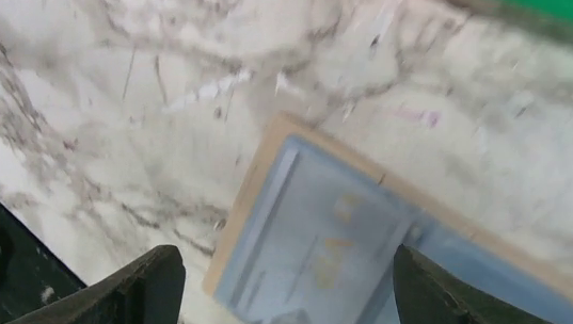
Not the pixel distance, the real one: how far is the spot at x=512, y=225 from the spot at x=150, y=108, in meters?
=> approximately 0.188 m
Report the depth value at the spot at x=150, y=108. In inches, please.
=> approximately 10.1 in
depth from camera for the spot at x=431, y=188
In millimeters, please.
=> approximately 185 mm
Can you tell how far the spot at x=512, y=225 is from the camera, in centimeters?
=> approximately 17.0 cm
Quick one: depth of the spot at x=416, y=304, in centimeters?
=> approximately 11.6 cm
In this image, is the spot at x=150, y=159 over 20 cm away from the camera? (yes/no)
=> yes
